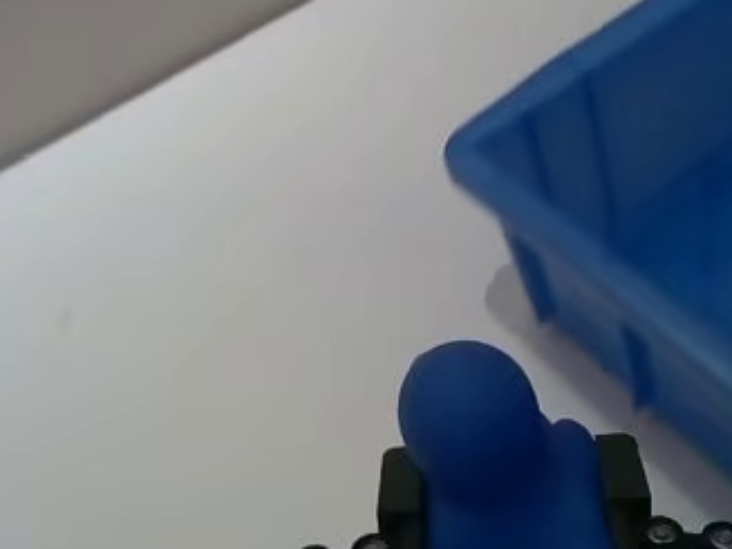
### Which is farther out, the doll seen at (495, 496) or the spot at pixel (294, 391)?
A. the doll seen at (495, 496)
B. the spot at pixel (294, 391)
B.

### Pick the nearer of the spot at pixel (439, 198) and the spot at pixel (193, 527).
A. the spot at pixel (439, 198)
B. the spot at pixel (193, 527)
B.

### Estimate the camera's range to the spot at pixel (578, 500).
A. 13.1 inches
B. 6.5 inches
B.

